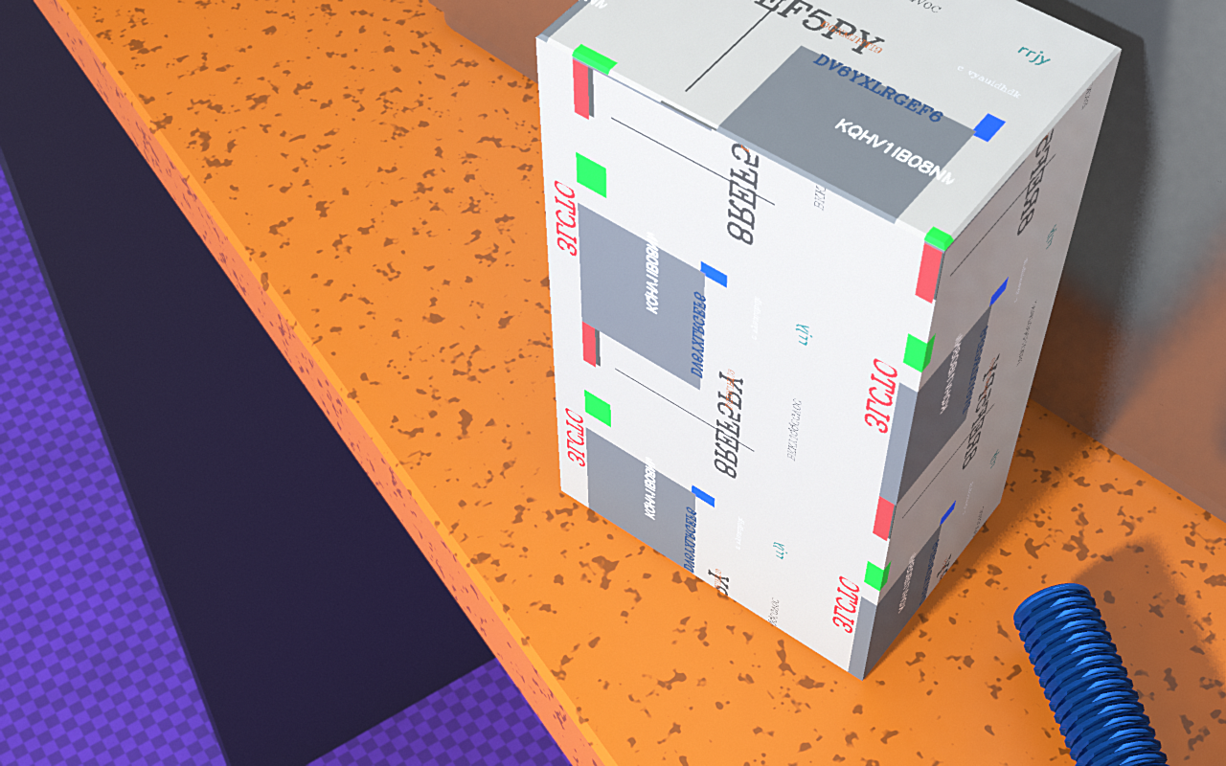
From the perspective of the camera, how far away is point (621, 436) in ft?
1.492

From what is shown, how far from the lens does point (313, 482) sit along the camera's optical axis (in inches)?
45.42

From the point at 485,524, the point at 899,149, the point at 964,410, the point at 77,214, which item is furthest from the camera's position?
the point at 77,214

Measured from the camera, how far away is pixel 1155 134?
0.393m

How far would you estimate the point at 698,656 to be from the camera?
46.5 cm

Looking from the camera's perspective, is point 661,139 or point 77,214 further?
point 77,214

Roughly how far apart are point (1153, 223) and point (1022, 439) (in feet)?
0.334

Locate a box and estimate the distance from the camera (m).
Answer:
(807, 281), 0.368 m

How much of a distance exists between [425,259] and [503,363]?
0.045 metres

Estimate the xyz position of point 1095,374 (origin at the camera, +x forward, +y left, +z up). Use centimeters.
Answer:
(47.8, -12.1, 0.2)

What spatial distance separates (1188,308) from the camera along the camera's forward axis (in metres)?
0.429

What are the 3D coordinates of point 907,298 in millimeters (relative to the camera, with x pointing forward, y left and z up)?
(352, -54, 16)

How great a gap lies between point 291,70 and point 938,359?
0.960 feet

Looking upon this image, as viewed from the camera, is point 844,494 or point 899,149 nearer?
point 899,149

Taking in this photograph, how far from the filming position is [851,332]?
1.212 ft

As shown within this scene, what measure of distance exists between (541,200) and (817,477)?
177 millimetres

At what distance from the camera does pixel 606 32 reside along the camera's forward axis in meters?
0.371

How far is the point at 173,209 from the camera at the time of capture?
3.060ft
